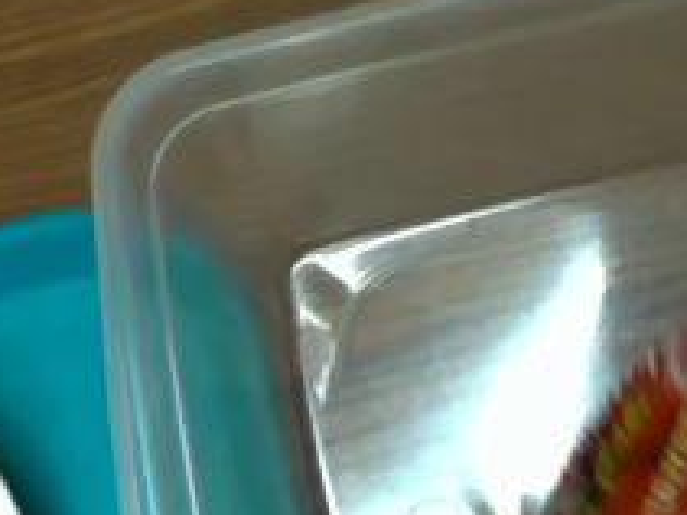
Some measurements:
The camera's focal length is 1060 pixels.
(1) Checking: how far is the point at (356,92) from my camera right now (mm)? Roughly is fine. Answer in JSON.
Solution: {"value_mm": 211}
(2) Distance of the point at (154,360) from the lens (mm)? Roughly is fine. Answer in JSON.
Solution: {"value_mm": 188}
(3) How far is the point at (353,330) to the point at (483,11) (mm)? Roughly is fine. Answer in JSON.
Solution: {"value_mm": 109}
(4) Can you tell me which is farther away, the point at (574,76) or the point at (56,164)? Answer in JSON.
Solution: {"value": "point at (56,164)"}
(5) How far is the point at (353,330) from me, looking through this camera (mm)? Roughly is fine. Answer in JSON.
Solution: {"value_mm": 278}
